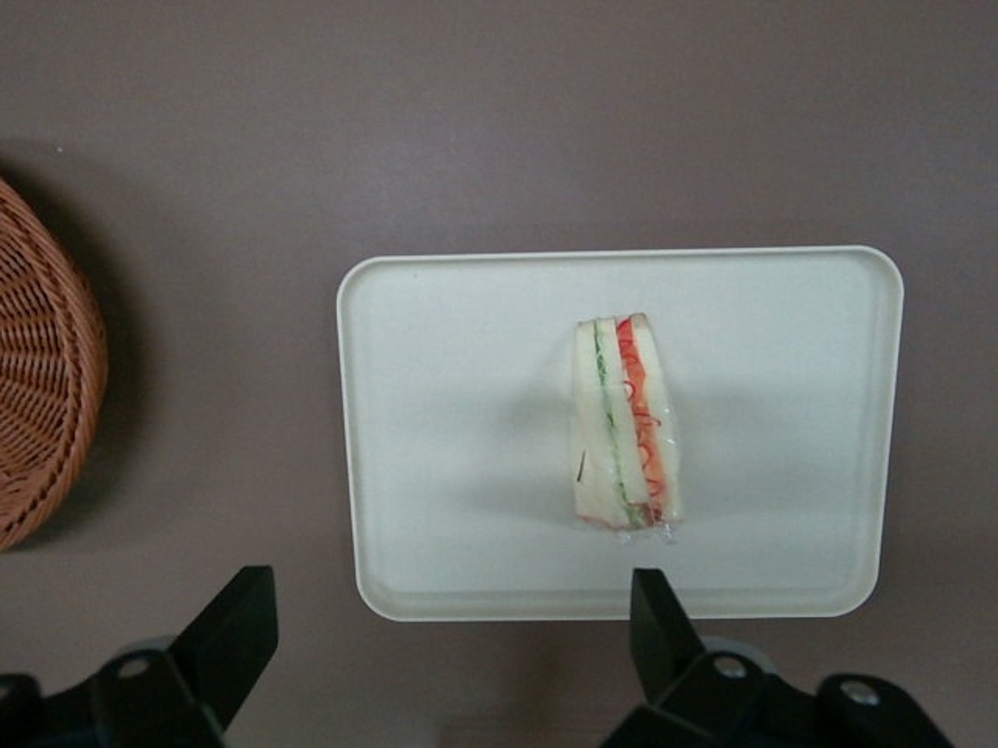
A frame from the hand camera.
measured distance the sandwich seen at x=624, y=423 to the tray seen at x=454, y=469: 13.7 cm
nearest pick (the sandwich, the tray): The sandwich
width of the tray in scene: 26.5 cm
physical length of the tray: 38.5 cm
